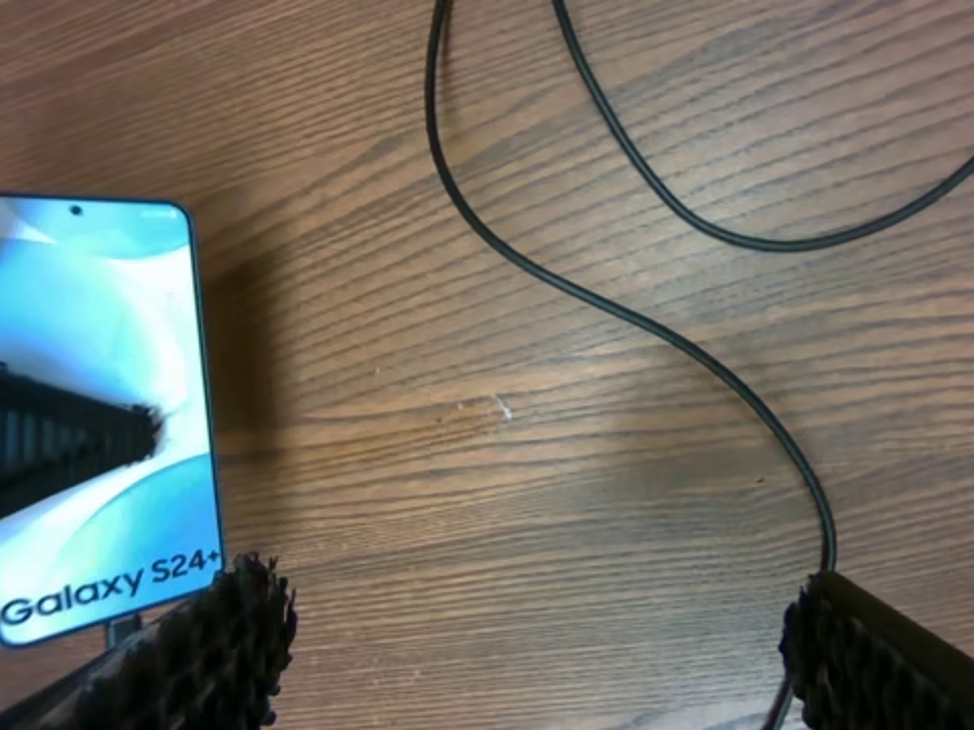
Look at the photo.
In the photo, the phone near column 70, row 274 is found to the left of the gripper.
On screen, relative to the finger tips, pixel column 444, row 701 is lower.
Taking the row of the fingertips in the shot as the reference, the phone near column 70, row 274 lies above it.
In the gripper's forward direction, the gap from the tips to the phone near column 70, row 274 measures 0.151 m.
